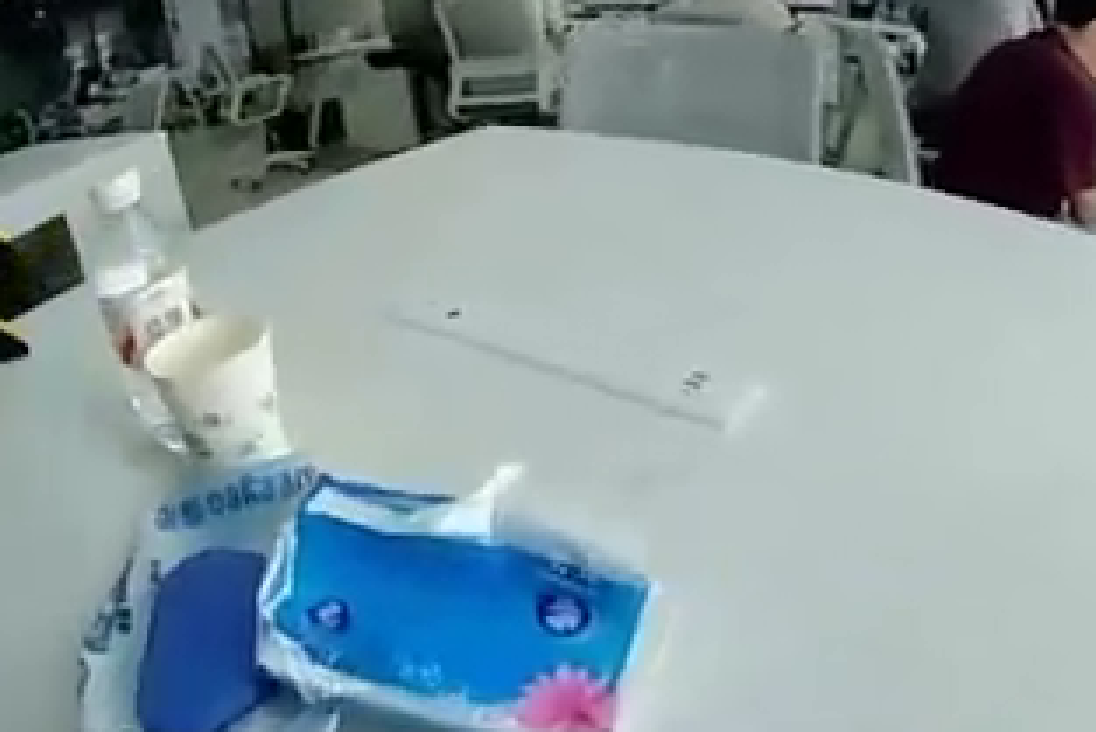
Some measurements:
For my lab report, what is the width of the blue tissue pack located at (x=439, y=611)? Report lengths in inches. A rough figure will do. Around 4 in.
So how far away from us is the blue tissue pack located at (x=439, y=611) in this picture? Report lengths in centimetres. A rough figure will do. Around 27 cm.
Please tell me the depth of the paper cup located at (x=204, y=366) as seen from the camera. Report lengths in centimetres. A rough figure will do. Around 40 cm.
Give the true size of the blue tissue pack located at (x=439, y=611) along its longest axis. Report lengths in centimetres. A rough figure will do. Around 14 cm.
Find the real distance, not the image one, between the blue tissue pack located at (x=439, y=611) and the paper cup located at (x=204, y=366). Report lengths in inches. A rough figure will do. Around 9 in.
